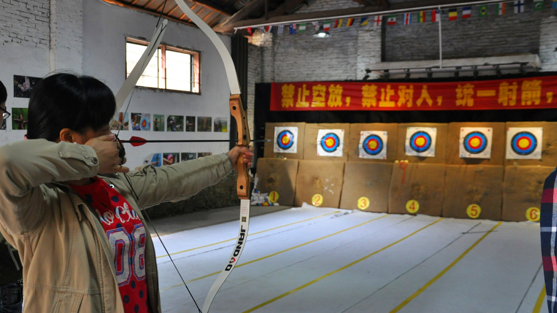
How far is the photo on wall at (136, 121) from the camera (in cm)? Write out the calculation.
Endpoints: (136, 112), (135, 130)
Real size ≈ 22.5 cm
Size in the image = √((136 − 135)² + (130 − 112)²) = 18 px
Focal length ≈ 470 px
Depth = focal length × real size ÷ size in the image = 470 × 22.5 ÷ 18 = 587.5 cm
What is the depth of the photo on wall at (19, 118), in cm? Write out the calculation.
Endpoints: (19, 107), (19, 129)
Real size ≈ 21.4 cm
Size in the image = 129 − 107 = 22 px
Depth = focal length × real size ÷ size in the image = 470 × 21.4 ÷ 22 = 457.2 cm
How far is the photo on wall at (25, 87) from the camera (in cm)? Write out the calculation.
Endpoints: (13, 79), (41, 79)
Real size ≈ 27.7 cm
Size in the image = 41 − 13 = 28 px
Depth = focal length × real size ÷ size in the image = 470 × 27.7 ÷ 28 = 465.0 cm
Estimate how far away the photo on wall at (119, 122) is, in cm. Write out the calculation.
Endpoints: (121, 112), (121, 130)
Real size ≈ 20.9 cm
Size in the image = 130 − 112 = 18 px
Depth = focal length × real size ÷ size in the image = 470 × 20.9 ÷ 18 = 545.7 cm
